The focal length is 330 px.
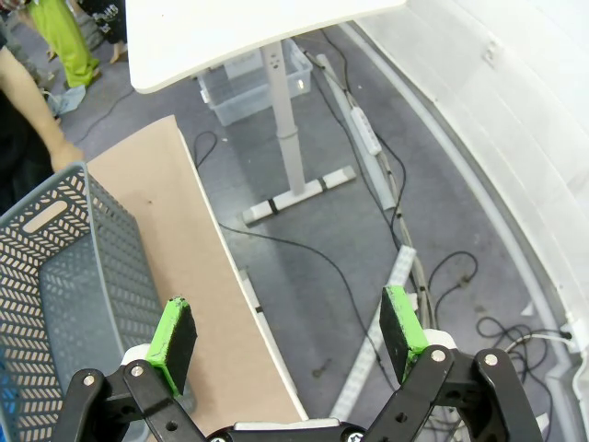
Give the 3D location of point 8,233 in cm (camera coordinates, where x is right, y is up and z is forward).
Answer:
(-38.2, -0.3, 32.9)

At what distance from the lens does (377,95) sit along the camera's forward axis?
5.184 ft

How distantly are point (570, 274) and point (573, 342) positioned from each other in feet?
0.927

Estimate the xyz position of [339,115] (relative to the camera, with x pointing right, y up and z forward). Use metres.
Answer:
(0.217, 0.560, 1.548)

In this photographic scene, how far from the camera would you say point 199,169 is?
151.3 centimetres

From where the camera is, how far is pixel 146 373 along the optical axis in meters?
0.087

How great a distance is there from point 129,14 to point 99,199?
66.9cm

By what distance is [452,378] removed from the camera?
0.084 metres

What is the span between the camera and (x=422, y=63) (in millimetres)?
1350

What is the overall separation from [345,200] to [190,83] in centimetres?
114.8

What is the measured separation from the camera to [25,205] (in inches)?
12.45

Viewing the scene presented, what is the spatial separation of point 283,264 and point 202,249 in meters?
0.923

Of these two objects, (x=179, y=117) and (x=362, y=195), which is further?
(x=179, y=117)

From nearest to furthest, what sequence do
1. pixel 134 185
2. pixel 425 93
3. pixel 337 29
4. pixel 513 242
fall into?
pixel 134 185, pixel 513 242, pixel 425 93, pixel 337 29

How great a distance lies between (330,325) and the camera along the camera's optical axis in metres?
1.207

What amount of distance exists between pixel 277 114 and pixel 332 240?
0.601 m

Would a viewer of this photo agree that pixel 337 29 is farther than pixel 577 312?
Yes

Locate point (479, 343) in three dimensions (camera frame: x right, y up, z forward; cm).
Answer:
(71.6, -43.6, 110.9)

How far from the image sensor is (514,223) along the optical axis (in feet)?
3.957

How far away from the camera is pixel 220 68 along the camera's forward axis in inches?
64.35

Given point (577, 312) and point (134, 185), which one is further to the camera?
point (577, 312)

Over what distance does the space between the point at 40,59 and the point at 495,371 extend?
368.6 centimetres

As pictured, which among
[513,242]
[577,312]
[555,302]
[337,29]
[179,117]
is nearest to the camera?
[577,312]
